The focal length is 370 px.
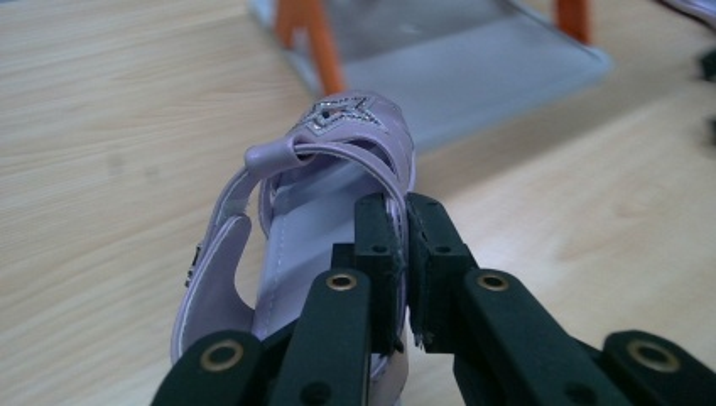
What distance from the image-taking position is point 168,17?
349 mm

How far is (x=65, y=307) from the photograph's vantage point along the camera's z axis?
0.18 meters

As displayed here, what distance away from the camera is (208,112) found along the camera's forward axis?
26.8 cm

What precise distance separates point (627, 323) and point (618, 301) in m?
0.01

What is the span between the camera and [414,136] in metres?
0.24

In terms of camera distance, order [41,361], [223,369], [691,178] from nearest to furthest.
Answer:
1. [223,369]
2. [41,361]
3. [691,178]

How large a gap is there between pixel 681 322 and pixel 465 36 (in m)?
0.26

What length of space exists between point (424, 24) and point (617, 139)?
0.618 ft

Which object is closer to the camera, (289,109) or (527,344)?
(527,344)

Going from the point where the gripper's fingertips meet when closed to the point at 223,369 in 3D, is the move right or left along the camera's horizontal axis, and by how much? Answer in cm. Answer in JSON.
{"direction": "left", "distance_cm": 2.9}

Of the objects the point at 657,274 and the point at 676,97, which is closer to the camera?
the point at 657,274

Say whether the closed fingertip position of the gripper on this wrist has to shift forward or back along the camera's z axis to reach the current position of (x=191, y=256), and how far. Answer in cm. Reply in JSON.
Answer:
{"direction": "forward", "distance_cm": 8.5}

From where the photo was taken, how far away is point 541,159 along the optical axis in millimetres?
248

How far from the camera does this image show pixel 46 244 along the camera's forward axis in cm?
20.0

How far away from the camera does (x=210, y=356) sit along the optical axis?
0.06m

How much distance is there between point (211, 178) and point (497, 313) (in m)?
0.21

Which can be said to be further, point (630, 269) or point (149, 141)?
point (149, 141)

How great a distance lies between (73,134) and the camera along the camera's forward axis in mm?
251

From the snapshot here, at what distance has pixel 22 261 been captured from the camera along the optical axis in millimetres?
194

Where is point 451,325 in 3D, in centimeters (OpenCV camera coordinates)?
(2.0, 2.6, 7.8)

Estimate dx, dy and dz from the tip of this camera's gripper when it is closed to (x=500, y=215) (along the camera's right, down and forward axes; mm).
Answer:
(76, 0, 106)

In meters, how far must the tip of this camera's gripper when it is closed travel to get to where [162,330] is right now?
0.13

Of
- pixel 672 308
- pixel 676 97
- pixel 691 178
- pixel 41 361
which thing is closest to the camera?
pixel 41 361

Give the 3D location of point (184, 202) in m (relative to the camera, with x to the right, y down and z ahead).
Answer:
(-0.104, -0.001, 0.220)

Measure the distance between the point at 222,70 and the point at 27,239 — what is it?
17.7 centimetres

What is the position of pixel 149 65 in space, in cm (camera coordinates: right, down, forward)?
(-17.4, -11.5, 30.2)
